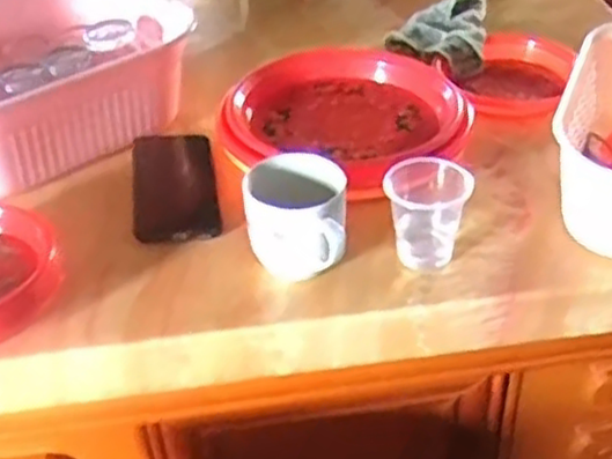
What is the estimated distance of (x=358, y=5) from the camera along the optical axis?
113.4 centimetres

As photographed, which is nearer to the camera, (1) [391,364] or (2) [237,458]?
(1) [391,364]

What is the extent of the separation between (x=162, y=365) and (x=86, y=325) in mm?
65

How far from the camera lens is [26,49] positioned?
894mm

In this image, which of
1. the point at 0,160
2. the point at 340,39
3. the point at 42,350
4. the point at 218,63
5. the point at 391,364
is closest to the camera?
the point at 42,350

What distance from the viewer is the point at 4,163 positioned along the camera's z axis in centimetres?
78.0

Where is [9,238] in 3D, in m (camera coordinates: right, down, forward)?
(-0.235, 0.007, 0.688)

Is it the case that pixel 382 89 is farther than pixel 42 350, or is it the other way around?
pixel 382 89

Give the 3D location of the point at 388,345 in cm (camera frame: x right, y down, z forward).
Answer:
(6.5, 9.1, 67.1)

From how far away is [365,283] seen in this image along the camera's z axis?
0.691 meters

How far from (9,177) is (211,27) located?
52.1cm

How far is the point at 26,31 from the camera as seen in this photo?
901mm

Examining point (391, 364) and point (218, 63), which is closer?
point (391, 364)

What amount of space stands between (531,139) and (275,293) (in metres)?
0.330

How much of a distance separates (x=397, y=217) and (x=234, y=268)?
0.457 feet

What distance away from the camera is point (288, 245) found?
0.647 metres

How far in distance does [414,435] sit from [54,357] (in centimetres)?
47.4

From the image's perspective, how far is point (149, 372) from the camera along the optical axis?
2.165ft

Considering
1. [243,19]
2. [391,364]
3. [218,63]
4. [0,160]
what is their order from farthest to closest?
[243,19] > [218,63] > [0,160] > [391,364]

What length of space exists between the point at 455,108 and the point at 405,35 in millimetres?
242

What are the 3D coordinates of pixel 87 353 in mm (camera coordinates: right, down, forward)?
(-162, 92, 638)

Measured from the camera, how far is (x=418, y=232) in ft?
2.227

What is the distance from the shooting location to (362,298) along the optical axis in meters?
0.683
